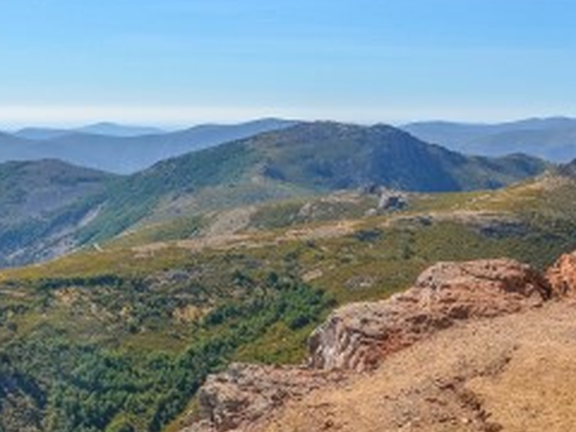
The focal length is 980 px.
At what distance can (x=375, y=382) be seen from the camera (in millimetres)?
20736

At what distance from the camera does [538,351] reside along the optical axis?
19011 millimetres

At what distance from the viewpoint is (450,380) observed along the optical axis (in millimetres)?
18965

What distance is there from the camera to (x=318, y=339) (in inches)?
1033

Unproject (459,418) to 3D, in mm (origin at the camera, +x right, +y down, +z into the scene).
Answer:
(2703, 3308, 17291)

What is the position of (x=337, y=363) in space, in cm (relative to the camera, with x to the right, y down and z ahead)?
(103, 340, 2375)

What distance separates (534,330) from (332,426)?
4.71 metres

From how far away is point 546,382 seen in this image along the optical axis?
1748 cm

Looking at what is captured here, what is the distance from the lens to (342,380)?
72.9 ft

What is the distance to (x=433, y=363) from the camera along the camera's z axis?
67.1 ft

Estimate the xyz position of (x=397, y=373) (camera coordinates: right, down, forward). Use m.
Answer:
(2.07, 3.13, 20.81)

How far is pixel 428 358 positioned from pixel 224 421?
477 centimetres

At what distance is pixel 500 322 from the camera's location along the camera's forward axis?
22.6 m

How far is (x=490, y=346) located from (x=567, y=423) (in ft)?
14.5

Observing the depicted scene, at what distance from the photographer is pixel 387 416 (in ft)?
60.3

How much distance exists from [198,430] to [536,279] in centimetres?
901
